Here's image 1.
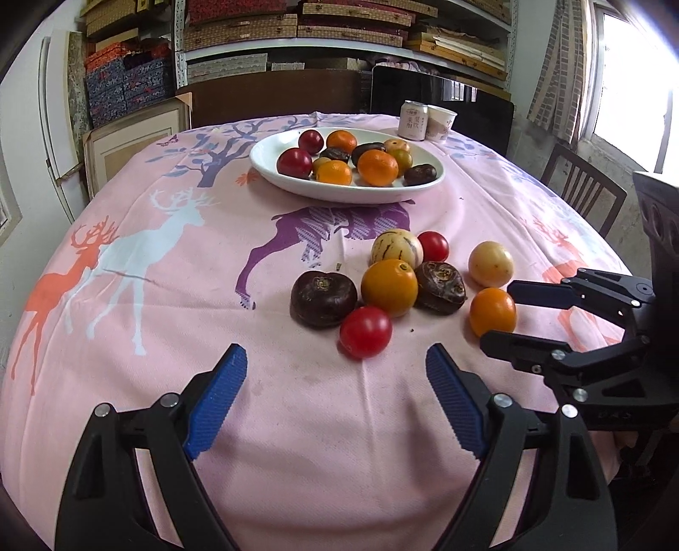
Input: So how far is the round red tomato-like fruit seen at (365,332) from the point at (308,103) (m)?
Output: 1.255
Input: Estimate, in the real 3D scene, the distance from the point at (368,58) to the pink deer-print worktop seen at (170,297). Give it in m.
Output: 1.501
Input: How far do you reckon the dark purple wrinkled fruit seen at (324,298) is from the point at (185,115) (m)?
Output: 1.236
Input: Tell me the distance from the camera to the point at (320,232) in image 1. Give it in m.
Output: 0.230
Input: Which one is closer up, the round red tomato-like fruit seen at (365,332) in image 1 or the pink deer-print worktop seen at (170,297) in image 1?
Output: round red tomato-like fruit
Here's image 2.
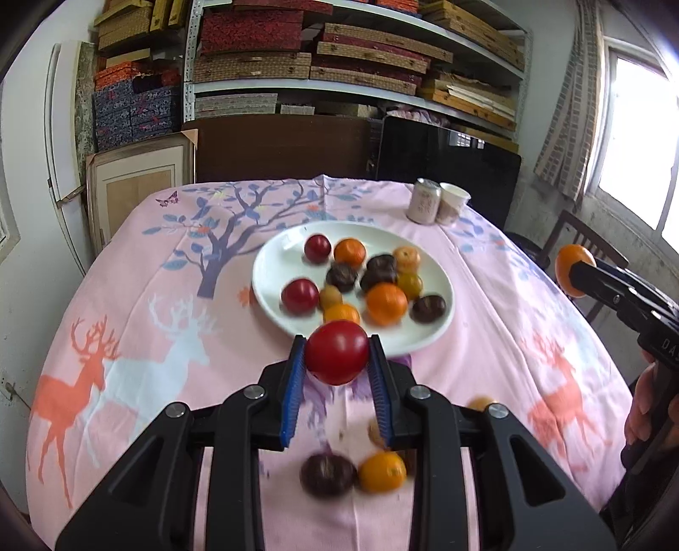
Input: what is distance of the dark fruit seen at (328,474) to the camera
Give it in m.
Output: 0.153
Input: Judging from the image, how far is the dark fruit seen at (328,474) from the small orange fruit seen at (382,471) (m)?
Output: 0.040
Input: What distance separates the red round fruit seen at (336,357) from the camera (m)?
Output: 0.105
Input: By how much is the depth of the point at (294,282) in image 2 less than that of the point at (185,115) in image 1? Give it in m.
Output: 0.589
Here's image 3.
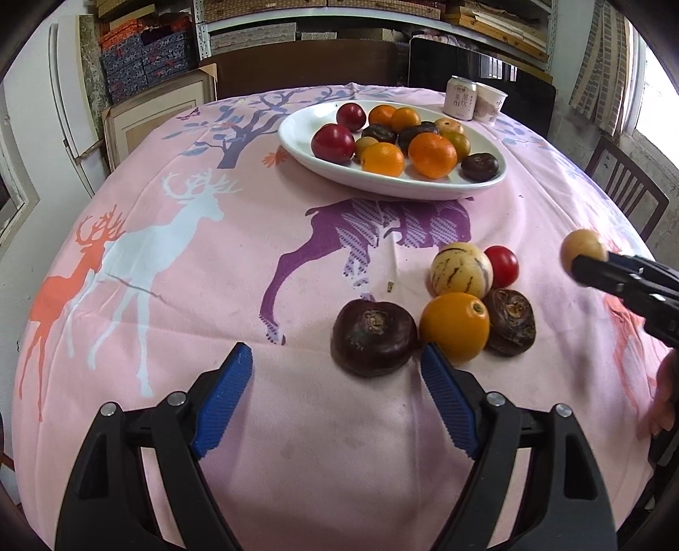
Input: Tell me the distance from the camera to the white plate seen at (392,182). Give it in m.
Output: 0.174
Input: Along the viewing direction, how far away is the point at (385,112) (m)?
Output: 0.264
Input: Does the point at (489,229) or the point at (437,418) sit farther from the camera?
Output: point at (489,229)
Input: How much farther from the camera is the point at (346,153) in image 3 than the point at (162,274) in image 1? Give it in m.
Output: 0.040
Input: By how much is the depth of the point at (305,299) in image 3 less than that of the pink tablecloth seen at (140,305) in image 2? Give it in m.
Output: 0.105
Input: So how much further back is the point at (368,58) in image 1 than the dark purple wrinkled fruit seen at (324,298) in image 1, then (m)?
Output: 0.862
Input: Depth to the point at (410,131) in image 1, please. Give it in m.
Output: 0.499
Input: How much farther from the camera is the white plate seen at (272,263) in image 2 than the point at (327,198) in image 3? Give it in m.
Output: 0.115
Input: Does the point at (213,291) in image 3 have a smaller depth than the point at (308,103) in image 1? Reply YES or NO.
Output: YES.
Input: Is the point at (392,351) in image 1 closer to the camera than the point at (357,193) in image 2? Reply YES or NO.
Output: YES.
